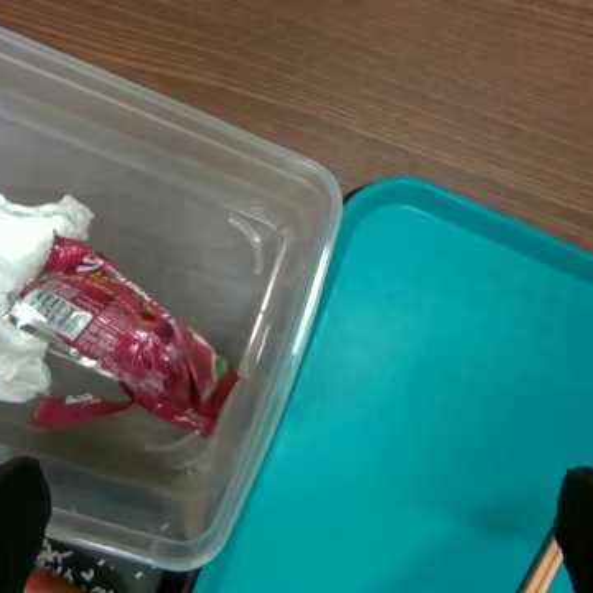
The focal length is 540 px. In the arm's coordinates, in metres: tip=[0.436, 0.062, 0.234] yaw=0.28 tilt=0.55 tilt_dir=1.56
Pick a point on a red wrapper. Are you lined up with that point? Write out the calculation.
Red wrapper: at (81, 305)
Going straight down, the gripper lands at: (234, 379)
Gap right in the image: about -0.075 m
Gap up in the image: about 0.039 m
Image right, in the arm's axes = (cos(yaw), sin(yaw)) = (cos(0.28), sin(0.28)) = (0.961, 0.276)
Image up, in the arm's axes = (-sin(yaw), cos(yaw)) = (-0.276, 0.961)
Move = gap right * image right + gap up * image up = -0.075 * (0.961, 0.276) + 0.039 * (-0.276, 0.961) = (-0.083, 0.017) m
Target = tip + move = (0.436, 0.062) + (-0.083, 0.017) = (0.353, 0.079) m
Distance to move = sqrt((-0.083)^2 + 0.017^2) = 0.085 m
Lined up (within 0.02 m)? 0.085 >= 0.02, so no
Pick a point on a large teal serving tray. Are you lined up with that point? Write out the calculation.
Large teal serving tray: at (509, 363)
Going straight down, the gripper lands at: (234, 379)
Gap right in the image: about 0.183 m
Gap up in the image: about 0.010 m
Image right, in the arm's axes = (cos(yaw), sin(yaw)) = (cos(0.28), sin(0.28)) = (0.961, 0.276)
Image up, in the arm's axes = (-sin(yaw), cos(yaw)) = (-0.276, 0.961)
Move = gap right * image right + gap up * image up = 0.183 * (0.961, 0.276) + 0.010 * (-0.276, 0.961) = (0.173, 0.060) m
Target = tip + move = (0.436, 0.062) + (0.173, 0.060) = (0.609, 0.122) m
Distance to move = sqrt(0.173^2 + 0.060^2) = 0.183 m
Lined up (within 0.02 m)? 0.183 >= 0.02, so no
